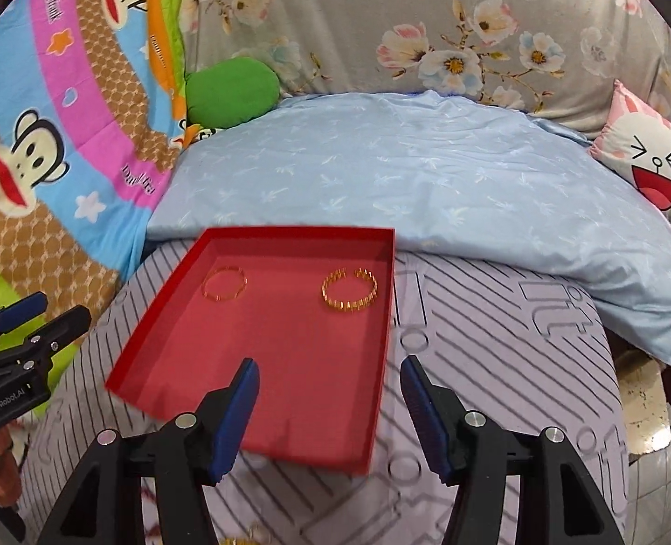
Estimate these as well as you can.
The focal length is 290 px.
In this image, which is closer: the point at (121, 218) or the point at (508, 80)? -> The point at (121, 218).
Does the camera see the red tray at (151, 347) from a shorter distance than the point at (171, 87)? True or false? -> True.
